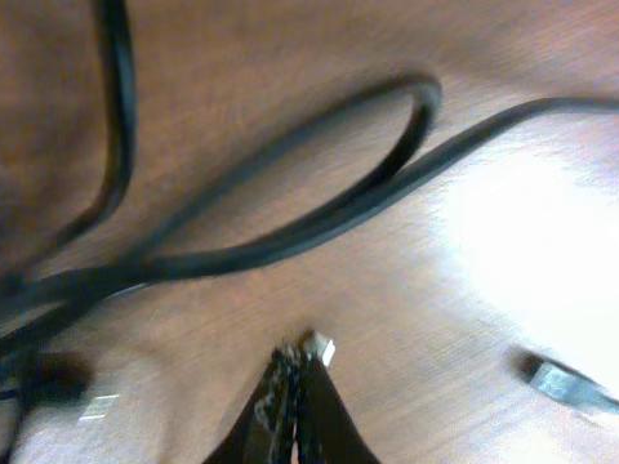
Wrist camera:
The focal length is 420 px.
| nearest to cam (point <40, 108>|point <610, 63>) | point <40, 108> |
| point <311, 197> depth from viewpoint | 13.7cm |
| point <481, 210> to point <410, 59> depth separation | 2.1cm |
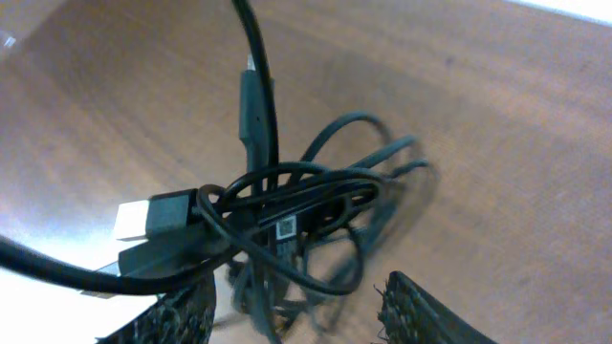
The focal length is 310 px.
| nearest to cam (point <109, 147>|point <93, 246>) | point <93, 246> |
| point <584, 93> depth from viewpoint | 30.0cm |
